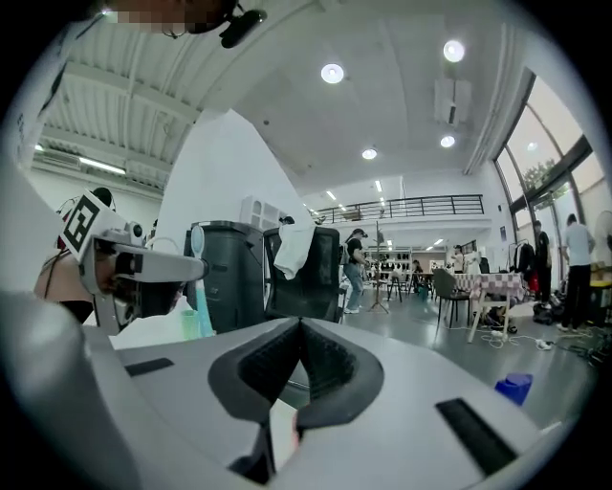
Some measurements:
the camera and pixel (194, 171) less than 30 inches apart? nope
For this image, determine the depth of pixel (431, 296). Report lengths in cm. Depth: 305.2 centimeters.
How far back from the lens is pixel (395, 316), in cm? Close to 202.0 centimeters.
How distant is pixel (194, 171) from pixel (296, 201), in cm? About 263.3 centimeters apart.
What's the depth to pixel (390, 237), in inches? 191.4 inches or so.
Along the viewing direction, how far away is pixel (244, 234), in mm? 951 millimeters.
